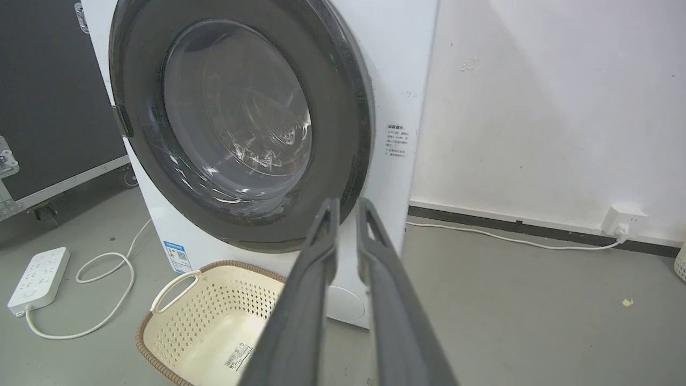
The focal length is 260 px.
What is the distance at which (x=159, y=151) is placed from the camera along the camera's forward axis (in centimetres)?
49.6

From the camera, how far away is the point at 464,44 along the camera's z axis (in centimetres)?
73.6

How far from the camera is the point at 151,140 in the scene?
0.489 meters

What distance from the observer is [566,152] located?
782 millimetres

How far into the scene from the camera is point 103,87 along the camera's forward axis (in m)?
1.006

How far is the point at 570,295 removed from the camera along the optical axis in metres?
0.703

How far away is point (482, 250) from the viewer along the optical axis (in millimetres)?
868

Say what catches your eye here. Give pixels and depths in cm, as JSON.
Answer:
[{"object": "door", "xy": [236, 123], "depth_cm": 49.7}, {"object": "side label", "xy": [398, 141], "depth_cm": 37.3}]

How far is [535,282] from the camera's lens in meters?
0.746

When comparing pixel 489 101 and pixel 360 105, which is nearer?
pixel 360 105

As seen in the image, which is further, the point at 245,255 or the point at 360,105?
the point at 245,255

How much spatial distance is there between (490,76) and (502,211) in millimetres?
461

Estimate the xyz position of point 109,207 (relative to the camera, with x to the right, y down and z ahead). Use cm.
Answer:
(-100.2, 6.6, 109.8)

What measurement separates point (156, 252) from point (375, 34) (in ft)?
3.035

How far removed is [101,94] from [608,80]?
1.723m

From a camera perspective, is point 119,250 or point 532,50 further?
point 119,250

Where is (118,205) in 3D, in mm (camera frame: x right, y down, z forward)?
(-975, 58, 1113)

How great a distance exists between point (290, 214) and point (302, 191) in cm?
5.2
